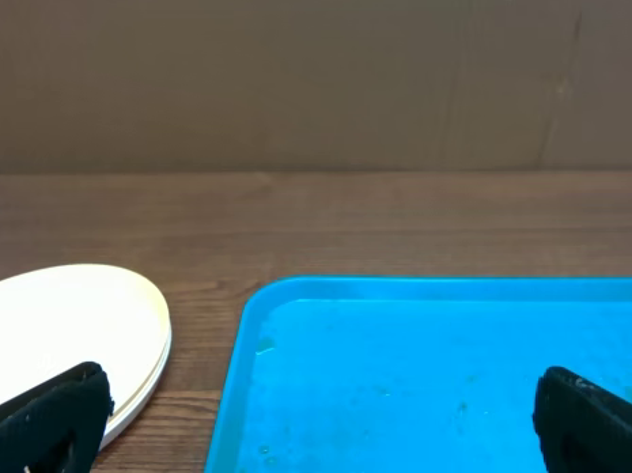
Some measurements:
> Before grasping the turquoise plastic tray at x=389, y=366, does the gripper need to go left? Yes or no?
no
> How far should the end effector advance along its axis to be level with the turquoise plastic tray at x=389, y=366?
Around 16.7 centimetres to go.
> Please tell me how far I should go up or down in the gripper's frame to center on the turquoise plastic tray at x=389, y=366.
It's 15.1 centimetres down in the gripper's frame.
